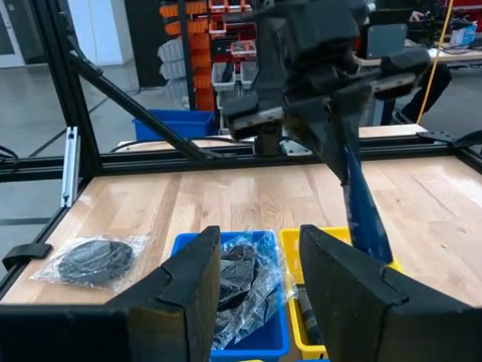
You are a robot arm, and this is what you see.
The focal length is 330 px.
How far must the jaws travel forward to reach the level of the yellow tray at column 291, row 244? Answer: about 23.0 cm
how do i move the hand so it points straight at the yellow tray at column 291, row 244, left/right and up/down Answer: right 6.3 cm, then down 14.5 cm
